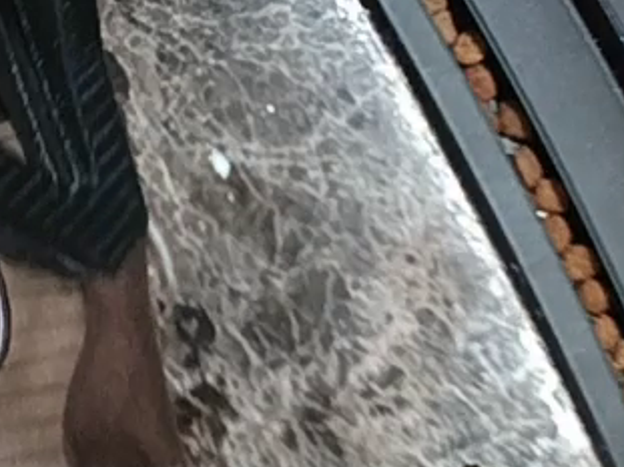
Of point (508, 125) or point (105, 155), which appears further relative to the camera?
point (508, 125)

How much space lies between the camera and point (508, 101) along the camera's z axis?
0.466ft

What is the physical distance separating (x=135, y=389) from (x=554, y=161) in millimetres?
98

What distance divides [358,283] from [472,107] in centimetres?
4.3

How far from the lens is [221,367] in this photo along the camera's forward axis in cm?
13.5

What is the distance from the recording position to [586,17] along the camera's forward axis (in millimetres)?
139

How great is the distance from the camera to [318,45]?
136 millimetres

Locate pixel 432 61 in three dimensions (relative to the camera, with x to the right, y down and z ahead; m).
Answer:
(0.025, -0.035, 0.137)

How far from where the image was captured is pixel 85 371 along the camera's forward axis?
0.439 ft

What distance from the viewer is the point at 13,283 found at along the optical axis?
133 millimetres

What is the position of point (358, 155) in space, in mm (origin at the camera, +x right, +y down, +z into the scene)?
(9, -16, 136)

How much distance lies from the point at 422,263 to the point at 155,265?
0.174ft

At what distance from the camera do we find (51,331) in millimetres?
134

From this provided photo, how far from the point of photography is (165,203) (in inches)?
5.32

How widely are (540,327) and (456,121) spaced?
0.046m

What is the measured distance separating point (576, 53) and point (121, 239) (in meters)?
0.101

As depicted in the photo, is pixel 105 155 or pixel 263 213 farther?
pixel 263 213

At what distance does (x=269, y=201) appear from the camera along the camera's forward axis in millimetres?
136

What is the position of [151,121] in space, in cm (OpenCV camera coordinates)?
(-3.3, -2.2, 13.5)

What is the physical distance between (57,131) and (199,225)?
35 millimetres

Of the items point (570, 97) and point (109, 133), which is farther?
point (570, 97)
